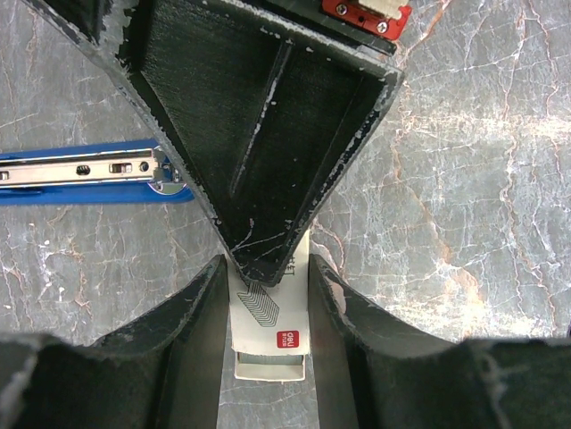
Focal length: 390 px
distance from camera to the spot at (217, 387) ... 0.109m.
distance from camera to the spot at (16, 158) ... 0.218m.
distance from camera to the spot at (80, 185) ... 0.222m.
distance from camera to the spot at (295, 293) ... 0.142m.
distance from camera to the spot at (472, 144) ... 0.196m.
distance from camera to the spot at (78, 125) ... 0.232m.
